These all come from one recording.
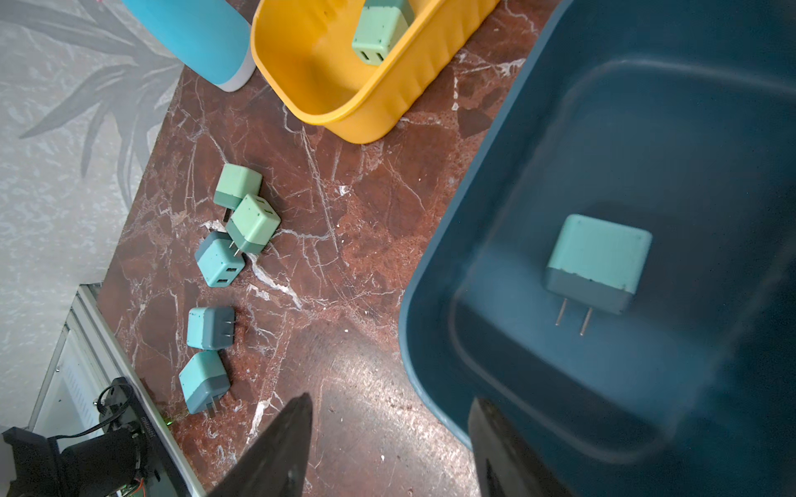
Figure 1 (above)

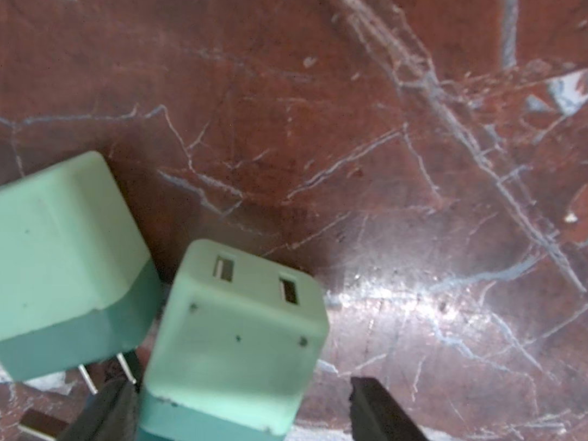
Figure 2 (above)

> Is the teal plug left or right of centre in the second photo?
left
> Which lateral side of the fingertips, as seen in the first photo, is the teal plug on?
right
